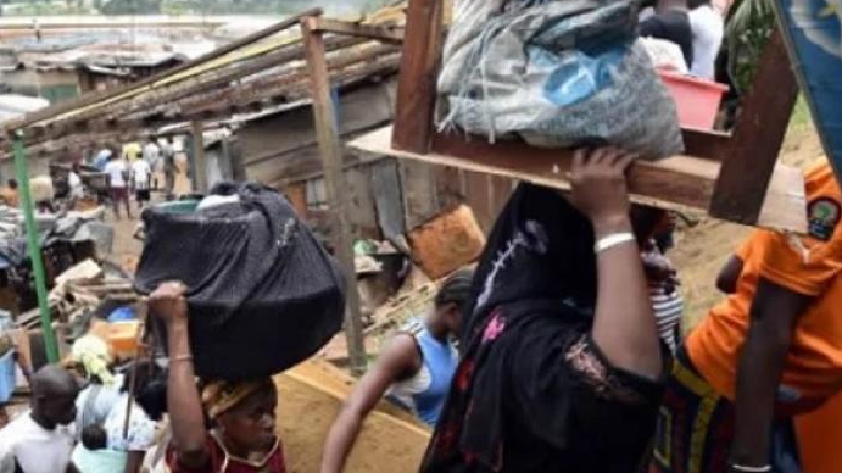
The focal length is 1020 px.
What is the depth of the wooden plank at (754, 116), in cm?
181.6
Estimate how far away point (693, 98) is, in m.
2.311
